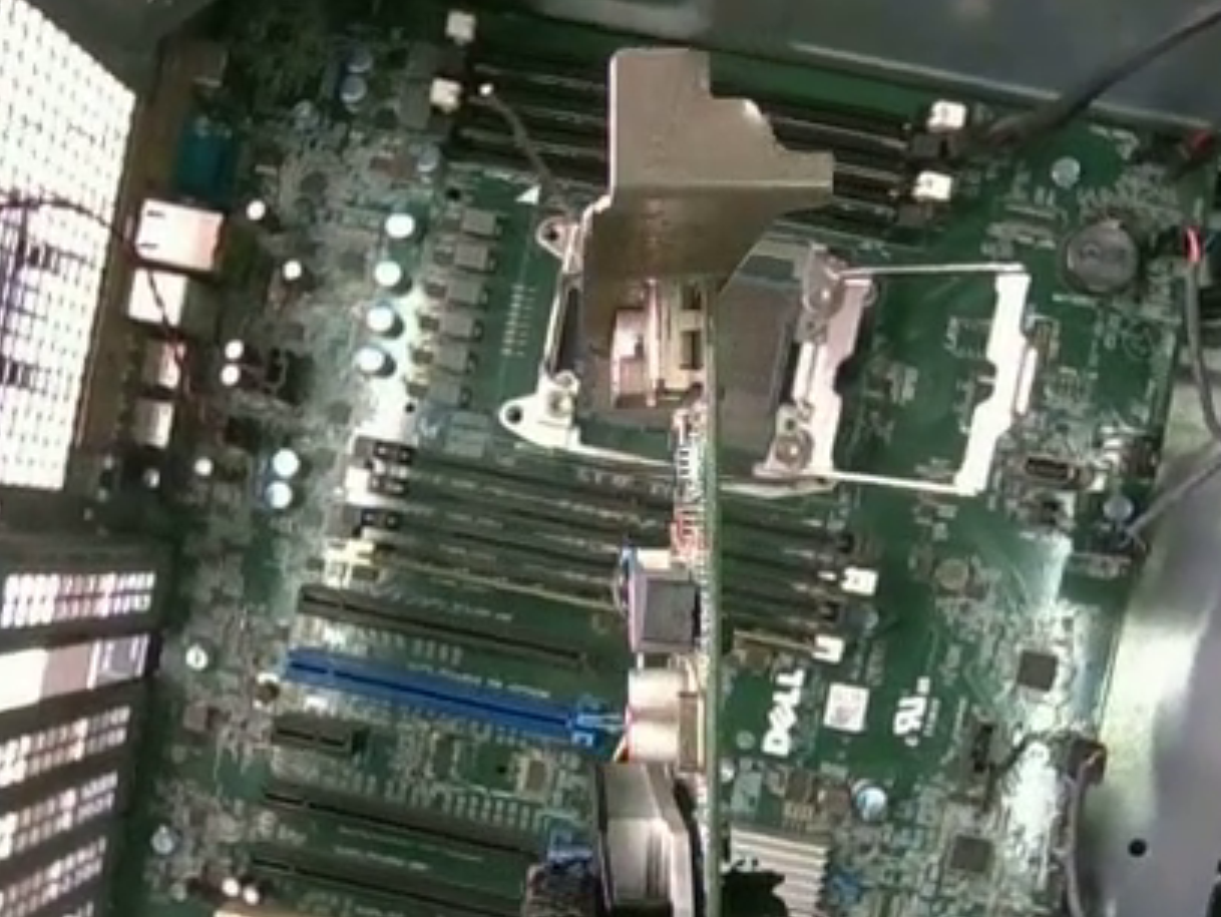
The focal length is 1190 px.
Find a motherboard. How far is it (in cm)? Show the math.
Pixel: (416, 479)
Opposite edges: (111, 478), (1114, 646)
Size in pixels = sqrt((1114 - 111)^2 + (646 - 478)^2) = 1017 px
Real size: about 30.4 cm
Depth = focal length * real size / size in pixels = 1190 * 30.4 / 1017 = 35.6 cm
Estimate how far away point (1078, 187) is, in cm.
35.0
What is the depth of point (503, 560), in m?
0.36
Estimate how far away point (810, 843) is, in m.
0.35
